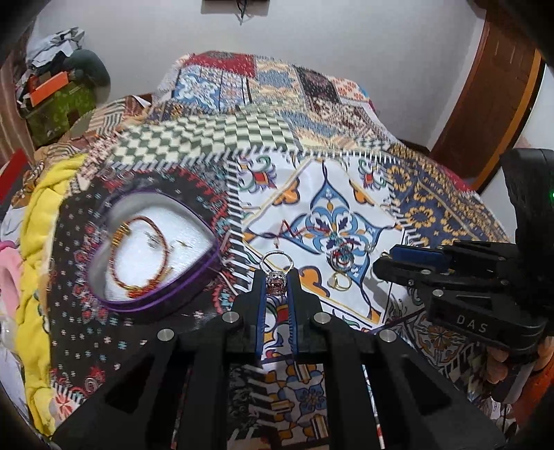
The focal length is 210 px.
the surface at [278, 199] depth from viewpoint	21.1 cm
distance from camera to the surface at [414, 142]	181.0 cm
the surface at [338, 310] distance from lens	15.2 cm
